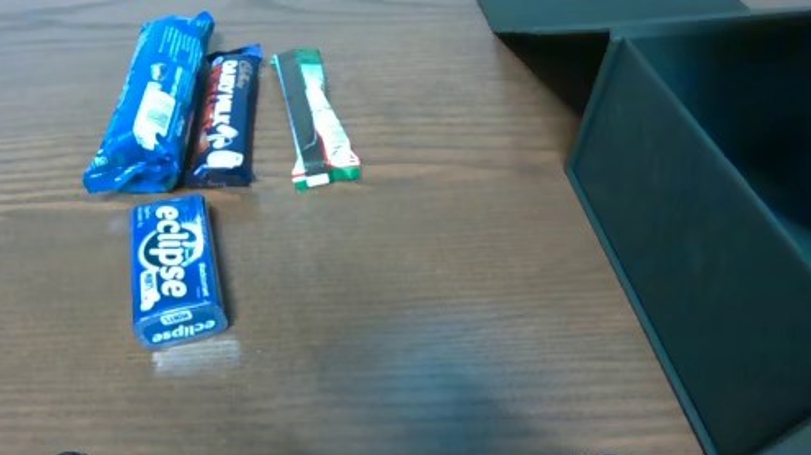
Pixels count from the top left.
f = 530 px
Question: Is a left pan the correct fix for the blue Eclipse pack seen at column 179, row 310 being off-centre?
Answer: yes

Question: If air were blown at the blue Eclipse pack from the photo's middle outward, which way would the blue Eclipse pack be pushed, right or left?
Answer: left

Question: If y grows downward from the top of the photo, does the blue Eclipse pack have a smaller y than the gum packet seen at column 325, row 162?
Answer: no

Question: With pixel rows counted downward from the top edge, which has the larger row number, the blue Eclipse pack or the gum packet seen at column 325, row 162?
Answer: the blue Eclipse pack

